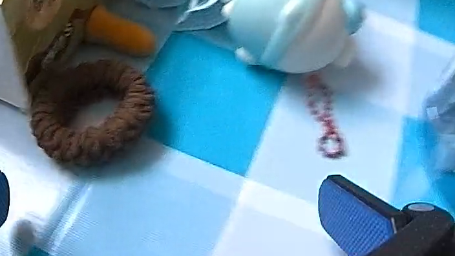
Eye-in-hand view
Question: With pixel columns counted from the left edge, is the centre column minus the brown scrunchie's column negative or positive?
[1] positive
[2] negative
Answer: 1

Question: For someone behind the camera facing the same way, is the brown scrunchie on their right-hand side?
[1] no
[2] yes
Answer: 1

